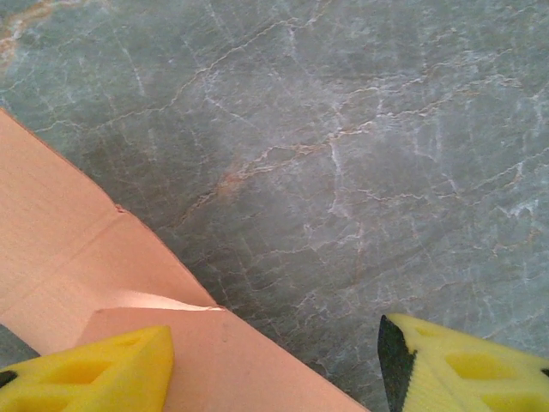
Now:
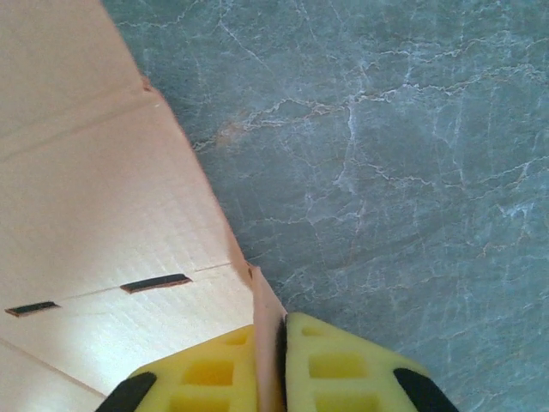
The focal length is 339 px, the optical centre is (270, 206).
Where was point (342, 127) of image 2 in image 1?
[327, 161]
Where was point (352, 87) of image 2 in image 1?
[329, 127]
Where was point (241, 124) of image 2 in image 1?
[237, 175]
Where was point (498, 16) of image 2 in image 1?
[457, 40]
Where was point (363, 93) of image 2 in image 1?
[341, 130]
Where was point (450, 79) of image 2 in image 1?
[422, 102]
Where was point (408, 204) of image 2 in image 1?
[405, 219]
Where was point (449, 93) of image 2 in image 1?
[424, 115]
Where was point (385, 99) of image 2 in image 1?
[363, 130]
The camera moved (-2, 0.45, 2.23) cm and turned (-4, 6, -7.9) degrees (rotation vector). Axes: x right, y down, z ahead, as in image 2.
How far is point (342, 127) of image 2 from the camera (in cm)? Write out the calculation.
Same point in image 1: (327, 161)
Lens distortion: small
With the camera's turn undone = (327, 161) rotated by (4, -6, 7.9) degrees = (299, 143)
Parallax in x = 299 - 342 = -43 px
Pixels from centre = 299 - 270 = 29 px
Depth = (focal length × move right - pixels from centre × move ahead) / parallax = (339 × (-2) - 29 × 2.23) / (-43) = (-678 - 64.67) / (-43) = -742.67 / (-43) = 17.3 cm
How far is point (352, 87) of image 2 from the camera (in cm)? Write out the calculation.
Same point in image 1: (329, 127)
Lens distortion: small
With the camera's turn undone = (329, 127) rotated by (4, -6, 7.9) degrees = (306, 110)
Parallax in x = 306 - 352 = -46 px
Pixels from centre = 306 - 270 = 36 px
Depth = (focal length × move right - pixels from centre × move ahead) / parallax = (339 × (-2) - 36 × 2.23) / (-46) = (-678 - 80.28) / (-46) = -758.28 / (-46) = 16.5 cm
